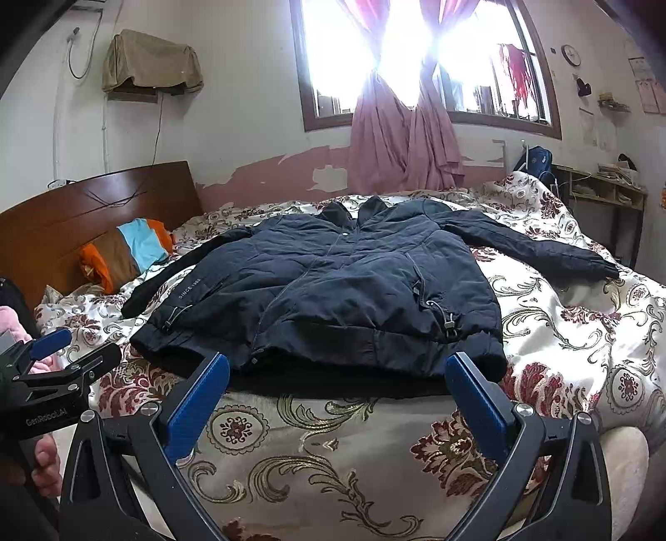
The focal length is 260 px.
Relative to the camera, the spot at (249, 492) sits at a depth of 0.17 metres.
Measured from the camera, the spot at (344, 109) is 1.33 metres away.
Of the spot at (233, 101) and the spot at (447, 81), the shallower in depth is the spot at (447, 81).
From where the picture was taken, the spot at (314, 80) is about 1.25 metres away.
